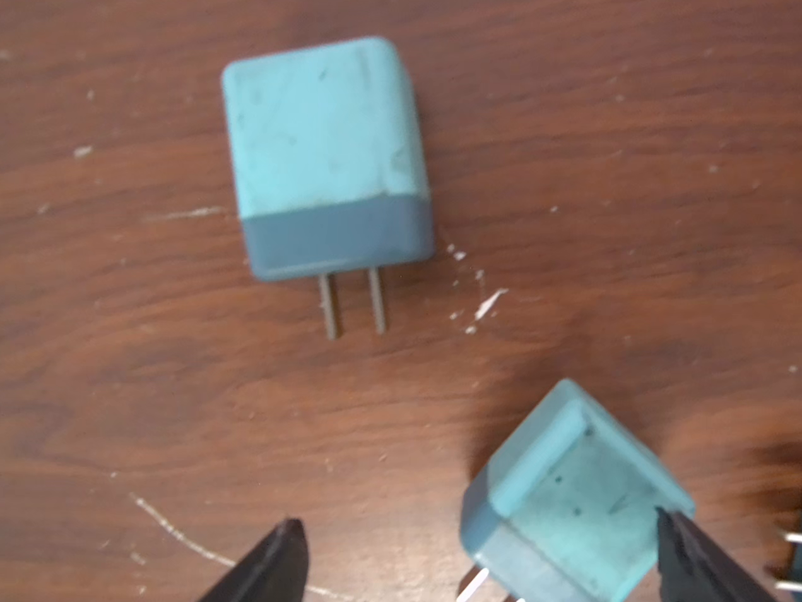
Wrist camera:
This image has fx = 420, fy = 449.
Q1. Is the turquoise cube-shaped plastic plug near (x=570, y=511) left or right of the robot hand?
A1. Right, no doubt.

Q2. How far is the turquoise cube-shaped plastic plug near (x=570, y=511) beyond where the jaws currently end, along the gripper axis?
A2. 0.8 centimetres forward.

